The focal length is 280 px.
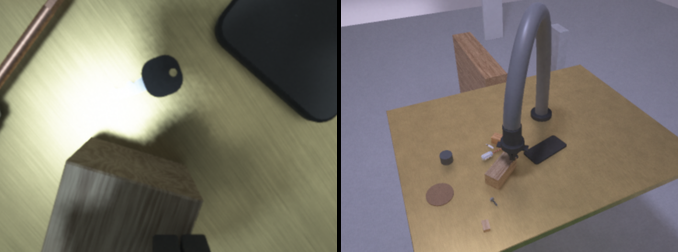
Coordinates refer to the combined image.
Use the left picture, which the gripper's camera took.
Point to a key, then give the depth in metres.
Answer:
[153, 79], 0.141 metres

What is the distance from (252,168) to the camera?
0.155 metres

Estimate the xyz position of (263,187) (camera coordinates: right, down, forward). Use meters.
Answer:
(0.051, 0.033, 0.157)

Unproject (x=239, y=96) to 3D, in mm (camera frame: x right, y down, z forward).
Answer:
(36, -15, 148)

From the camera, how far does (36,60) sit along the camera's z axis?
13.8 cm

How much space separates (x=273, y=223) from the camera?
0.160 metres

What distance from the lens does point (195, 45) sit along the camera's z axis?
0.143m

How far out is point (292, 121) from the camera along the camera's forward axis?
15.2cm

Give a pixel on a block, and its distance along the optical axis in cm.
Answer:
(103, 237), 10.3 cm

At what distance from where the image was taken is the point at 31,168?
0.477 feet

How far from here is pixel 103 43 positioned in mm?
139

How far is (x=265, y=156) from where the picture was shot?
15.4cm
